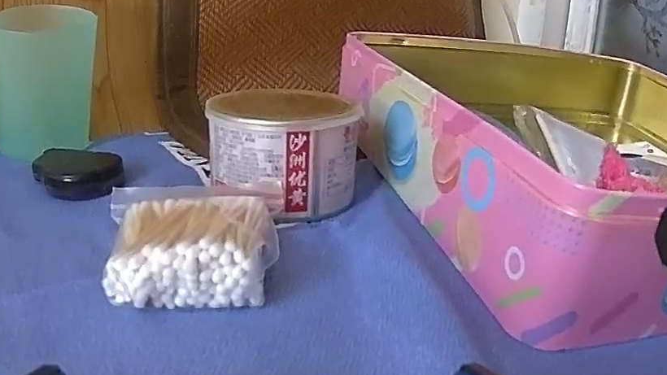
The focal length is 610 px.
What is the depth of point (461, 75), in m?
0.487
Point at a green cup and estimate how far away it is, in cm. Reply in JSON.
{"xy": [38, 82], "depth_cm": 38.8}
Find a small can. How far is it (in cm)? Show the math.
Pixel: (284, 153)
Opposite edges: (209, 152), (356, 158)
Apparent size = √((356 - 209)² + (158 - 152)²) = 147 px
Physical size ≈ 7.9 cm
Depth = focal length × physical size / apparent size = 610 × 7.9 / 147 = 32.8 cm
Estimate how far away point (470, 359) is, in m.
0.212
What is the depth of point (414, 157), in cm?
32.4
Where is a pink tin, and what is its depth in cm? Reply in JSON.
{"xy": [538, 224], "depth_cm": 21.4}
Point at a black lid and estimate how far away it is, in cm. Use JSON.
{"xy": [79, 173], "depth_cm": 33.6}
